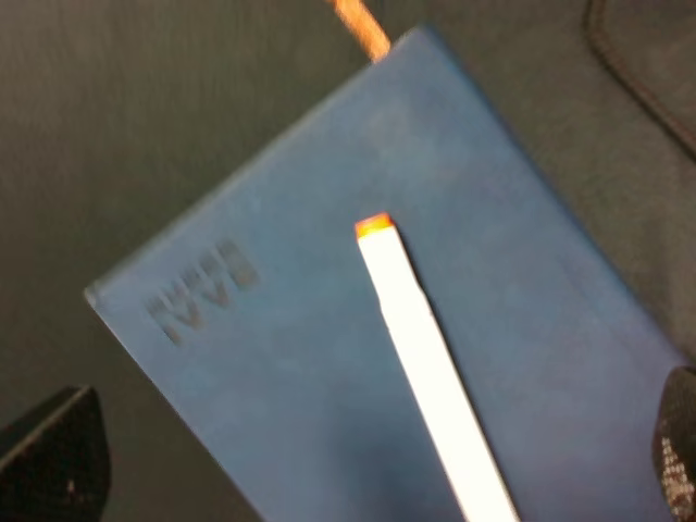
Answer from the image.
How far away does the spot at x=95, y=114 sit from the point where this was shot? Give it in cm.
25.3 centimeters
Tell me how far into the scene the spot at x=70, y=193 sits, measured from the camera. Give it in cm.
25.7 centimeters
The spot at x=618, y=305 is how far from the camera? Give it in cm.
23.3 centimeters
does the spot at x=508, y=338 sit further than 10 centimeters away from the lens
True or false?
true
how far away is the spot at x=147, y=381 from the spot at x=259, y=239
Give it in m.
0.076 meters
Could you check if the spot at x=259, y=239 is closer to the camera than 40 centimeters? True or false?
true
